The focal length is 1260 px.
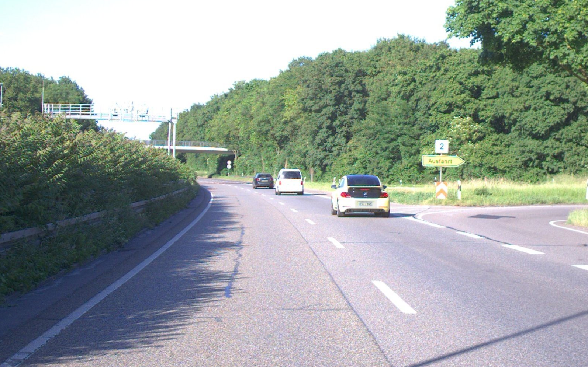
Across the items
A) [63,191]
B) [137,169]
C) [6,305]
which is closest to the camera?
[6,305]

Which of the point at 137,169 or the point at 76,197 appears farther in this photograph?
the point at 137,169

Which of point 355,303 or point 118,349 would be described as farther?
point 355,303

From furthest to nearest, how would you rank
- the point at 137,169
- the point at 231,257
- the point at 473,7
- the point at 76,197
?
1. the point at 473,7
2. the point at 137,169
3. the point at 231,257
4. the point at 76,197

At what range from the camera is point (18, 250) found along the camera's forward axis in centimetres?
1609

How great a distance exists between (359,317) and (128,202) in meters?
13.2

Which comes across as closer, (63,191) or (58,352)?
(58,352)

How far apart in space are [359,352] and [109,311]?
13.1 ft

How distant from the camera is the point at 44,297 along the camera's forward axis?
15.7 m

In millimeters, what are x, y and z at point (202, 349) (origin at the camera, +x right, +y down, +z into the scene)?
(-805, 1455, 11146)

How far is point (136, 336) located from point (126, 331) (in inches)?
15.3

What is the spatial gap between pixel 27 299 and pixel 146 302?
144 centimetres

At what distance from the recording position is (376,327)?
12.8 metres

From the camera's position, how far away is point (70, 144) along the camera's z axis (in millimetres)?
19742

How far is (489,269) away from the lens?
20.6 metres

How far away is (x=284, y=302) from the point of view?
1525 cm

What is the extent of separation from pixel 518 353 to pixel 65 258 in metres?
8.61

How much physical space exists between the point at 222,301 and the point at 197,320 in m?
1.83

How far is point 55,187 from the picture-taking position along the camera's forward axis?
17.4 meters

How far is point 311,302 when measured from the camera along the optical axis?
15232 mm

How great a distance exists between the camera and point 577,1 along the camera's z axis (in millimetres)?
41377

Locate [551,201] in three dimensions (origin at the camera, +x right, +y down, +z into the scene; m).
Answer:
(12.86, 0.89, 62.91)

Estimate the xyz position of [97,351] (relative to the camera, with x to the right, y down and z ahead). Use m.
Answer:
(-1.70, 1.44, 10.90)
